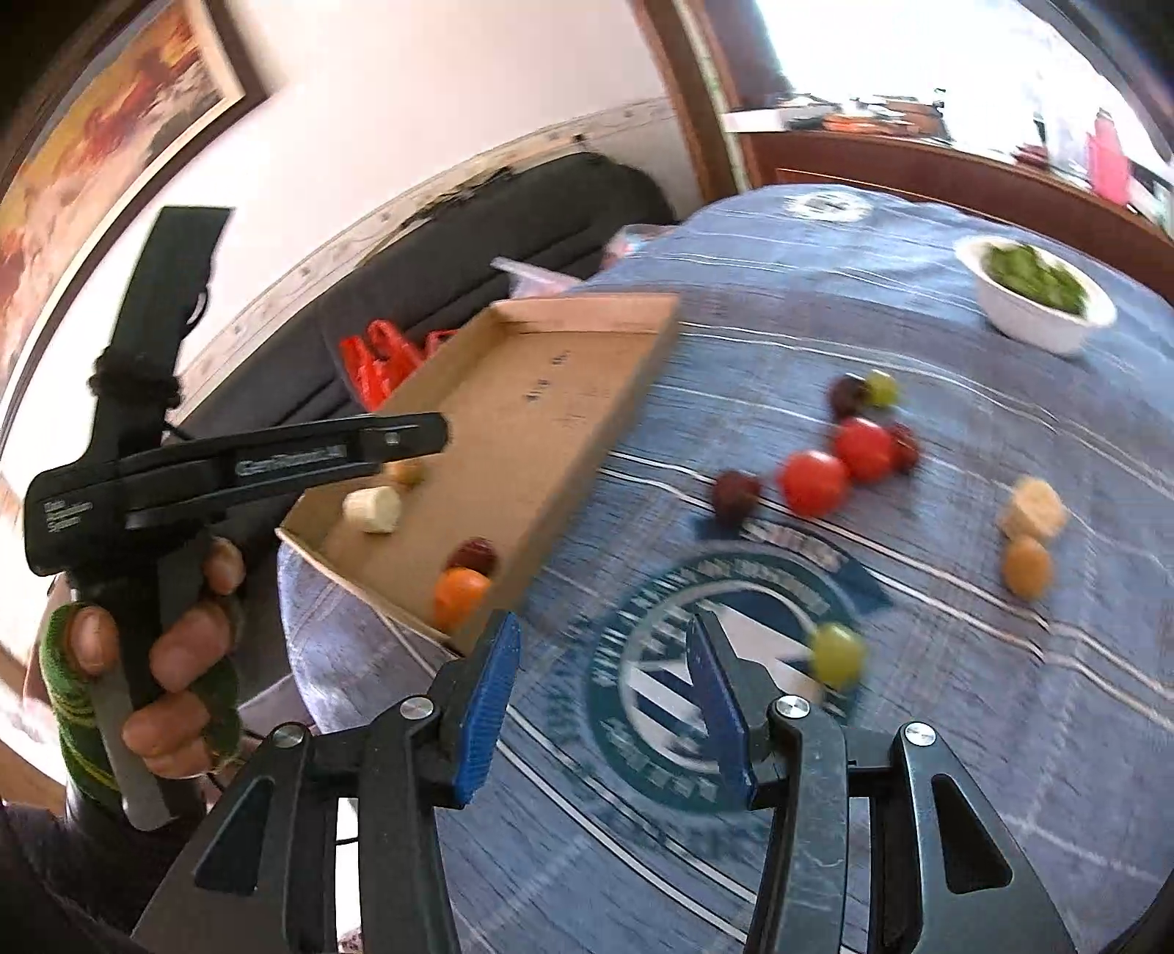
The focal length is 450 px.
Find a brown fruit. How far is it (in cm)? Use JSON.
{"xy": [735, 492], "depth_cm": 21.1}
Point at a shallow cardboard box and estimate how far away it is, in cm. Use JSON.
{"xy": [536, 389], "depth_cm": 35.5}
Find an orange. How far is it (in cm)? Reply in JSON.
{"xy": [458, 591], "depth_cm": 20.9}
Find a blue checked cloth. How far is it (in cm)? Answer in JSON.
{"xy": [560, 826], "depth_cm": 14.7}
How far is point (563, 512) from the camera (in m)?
0.245
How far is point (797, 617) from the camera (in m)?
0.179
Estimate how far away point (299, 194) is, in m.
0.896
